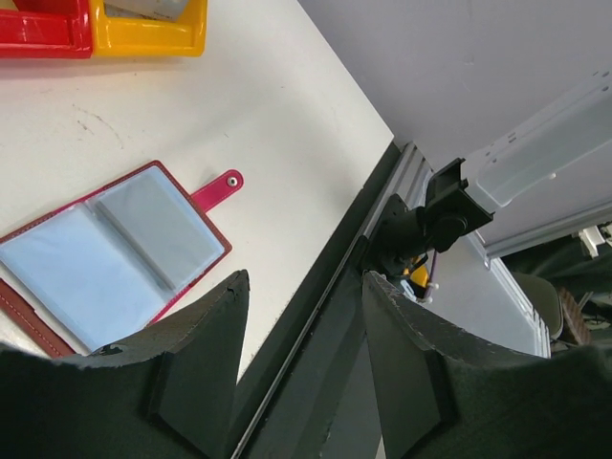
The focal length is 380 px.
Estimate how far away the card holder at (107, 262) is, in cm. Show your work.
Actual size ≈ 13.5 cm
Opposite edges: (45, 307), (184, 191)
Size in pixels = sqrt((184 - 45)^2 + (307 - 191)^2) = 181 px
Depth = focal length * actual size / size in pixels = 380 * 13.5 / 181 = 28.3 cm
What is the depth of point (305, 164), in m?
0.481
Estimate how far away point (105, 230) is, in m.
0.269
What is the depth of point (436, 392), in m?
0.061
